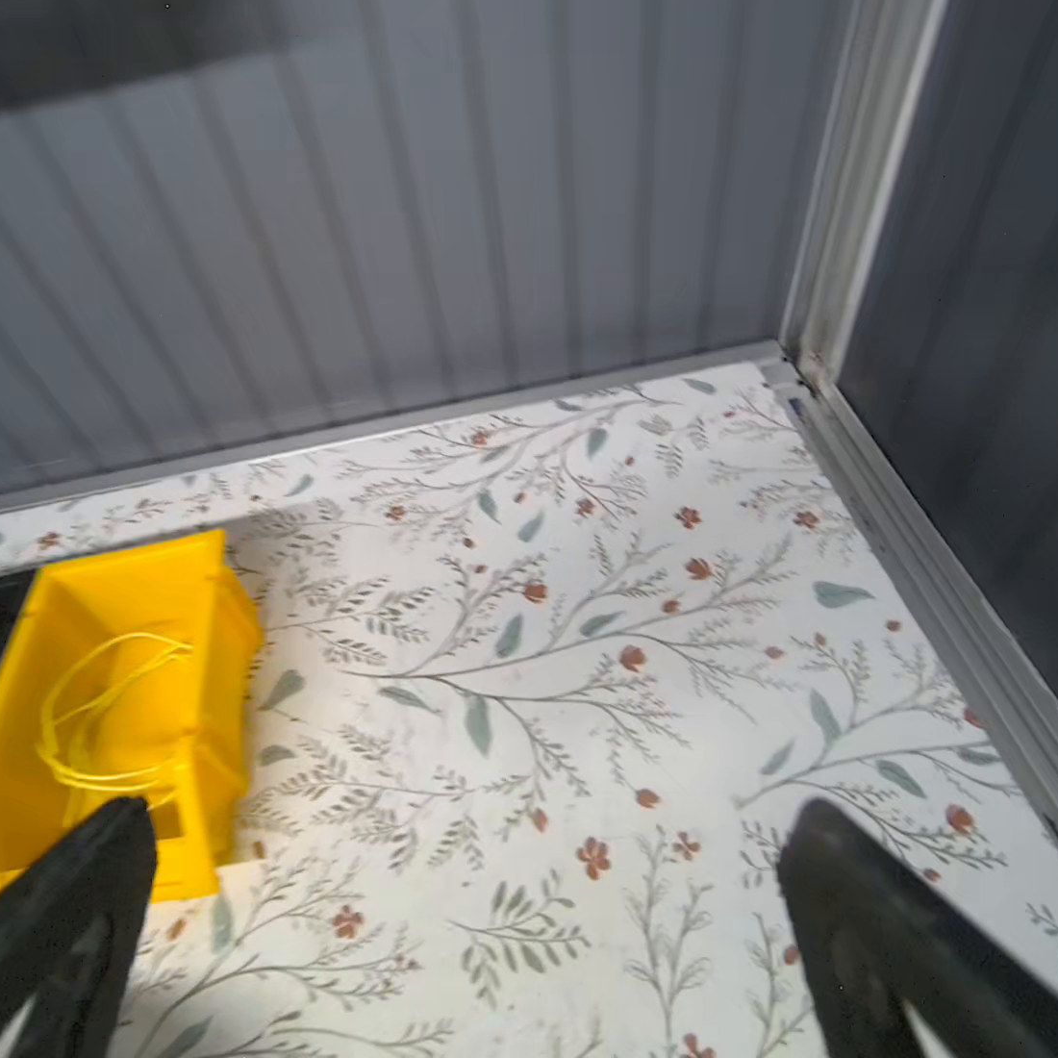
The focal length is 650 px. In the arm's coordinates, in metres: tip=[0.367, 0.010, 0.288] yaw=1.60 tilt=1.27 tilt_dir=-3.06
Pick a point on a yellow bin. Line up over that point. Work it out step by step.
Yellow bin: pixel (146, 731)
Going straight down, the gripper lands: below the image
Offset right in the image ≈ -0.242 m
Offset up in the image ≈ 0.153 m
Image right, in the arm's axes = (cos(yaw), sin(yaw)) = (cos(1.60), sin(1.60)) = (-0.029, 1.000)
Image up, in the arm's axes = (-sin(yaw), cos(yaw)) = (-1.000, -0.029)
Move = offset right × image right + offset up × image up = -0.242 × (-0.029, 1.000) + 0.153 × (-1.000, -0.029) = (-0.146, -0.246) m
New position = tip + move = (0.367, 0.010) + (-0.146, -0.246) = (0.221, -0.236) m
Distance to move = √((-0.146)² + (-0.246)²) = 0.286 m
Lined up to begin with (within 0.02 m)? 0.286 ≥ 0.02, so no
